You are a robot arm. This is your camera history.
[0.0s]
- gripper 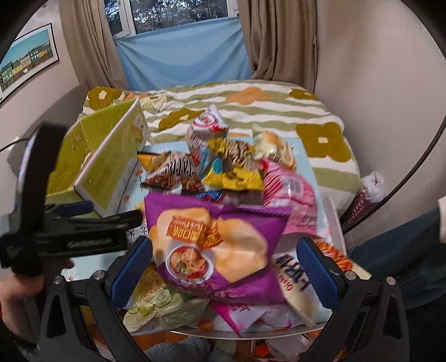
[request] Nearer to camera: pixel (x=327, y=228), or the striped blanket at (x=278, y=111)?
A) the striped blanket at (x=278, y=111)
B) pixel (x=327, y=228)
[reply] B) pixel (x=327, y=228)
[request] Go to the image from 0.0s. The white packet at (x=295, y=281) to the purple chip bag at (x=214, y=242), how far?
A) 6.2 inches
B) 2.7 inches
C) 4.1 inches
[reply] C) 4.1 inches
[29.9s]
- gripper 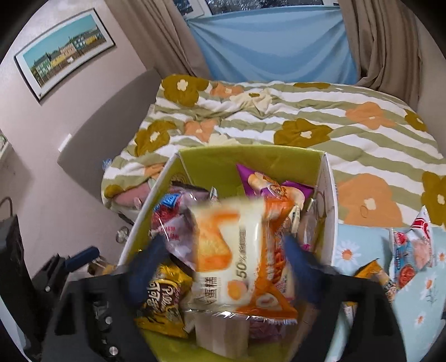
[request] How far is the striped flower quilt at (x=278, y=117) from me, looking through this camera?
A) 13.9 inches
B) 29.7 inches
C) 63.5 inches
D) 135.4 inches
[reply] B) 29.7 inches
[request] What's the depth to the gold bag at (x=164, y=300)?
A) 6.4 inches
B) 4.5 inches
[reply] A) 6.4 inches
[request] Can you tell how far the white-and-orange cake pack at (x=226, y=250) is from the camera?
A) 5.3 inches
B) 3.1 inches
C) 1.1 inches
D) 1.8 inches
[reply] A) 5.3 inches
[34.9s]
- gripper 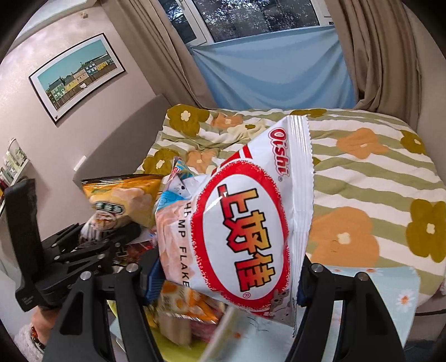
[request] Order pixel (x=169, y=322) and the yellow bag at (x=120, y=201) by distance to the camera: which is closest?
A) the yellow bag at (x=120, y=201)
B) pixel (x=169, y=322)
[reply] A) the yellow bag at (x=120, y=201)
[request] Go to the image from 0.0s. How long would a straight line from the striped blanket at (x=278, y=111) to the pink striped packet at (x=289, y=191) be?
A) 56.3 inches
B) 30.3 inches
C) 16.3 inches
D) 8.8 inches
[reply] B) 30.3 inches
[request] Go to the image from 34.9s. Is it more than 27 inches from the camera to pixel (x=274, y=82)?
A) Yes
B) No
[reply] A) Yes
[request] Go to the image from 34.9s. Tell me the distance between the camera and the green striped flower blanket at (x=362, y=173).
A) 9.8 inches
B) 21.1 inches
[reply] B) 21.1 inches
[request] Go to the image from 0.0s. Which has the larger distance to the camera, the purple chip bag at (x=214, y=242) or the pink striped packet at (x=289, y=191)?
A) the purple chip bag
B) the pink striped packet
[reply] B) the pink striped packet
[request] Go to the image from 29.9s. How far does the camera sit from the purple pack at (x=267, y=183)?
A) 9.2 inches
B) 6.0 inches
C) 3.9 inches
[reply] A) 9.2 inches
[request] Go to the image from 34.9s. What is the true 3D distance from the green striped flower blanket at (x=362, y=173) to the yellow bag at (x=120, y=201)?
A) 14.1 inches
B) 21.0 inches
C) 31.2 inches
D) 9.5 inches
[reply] C) 31.2 inches
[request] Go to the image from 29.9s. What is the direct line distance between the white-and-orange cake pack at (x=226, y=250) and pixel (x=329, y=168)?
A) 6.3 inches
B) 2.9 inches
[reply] A) 6.3 inches
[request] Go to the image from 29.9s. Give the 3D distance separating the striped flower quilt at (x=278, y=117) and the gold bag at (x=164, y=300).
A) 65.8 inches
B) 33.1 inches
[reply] B) 33.1 inches
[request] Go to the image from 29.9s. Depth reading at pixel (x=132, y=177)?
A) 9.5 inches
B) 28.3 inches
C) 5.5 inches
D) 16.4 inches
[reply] B) 28.3 inches
